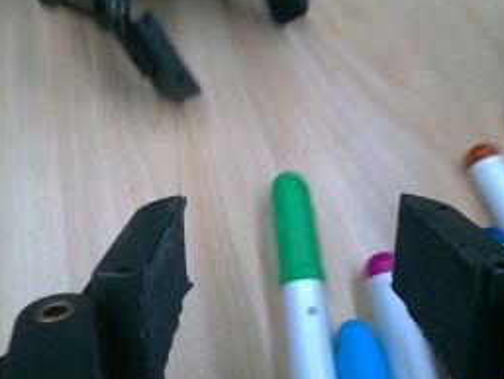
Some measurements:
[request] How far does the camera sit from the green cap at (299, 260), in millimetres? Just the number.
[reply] 154
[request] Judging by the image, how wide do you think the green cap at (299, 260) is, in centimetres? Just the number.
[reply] 1.5
